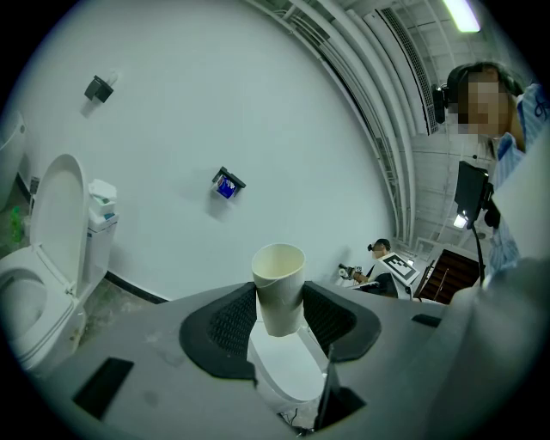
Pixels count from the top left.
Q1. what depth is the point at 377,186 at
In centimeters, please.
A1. It's roughly 164.8 cm from the lens.

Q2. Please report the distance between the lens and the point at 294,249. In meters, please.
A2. Roughly 0.110 m.

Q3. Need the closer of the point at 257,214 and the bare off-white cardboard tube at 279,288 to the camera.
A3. Closer: the bare off-white cardboard tube at 279,288

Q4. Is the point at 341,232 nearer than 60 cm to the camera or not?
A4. no

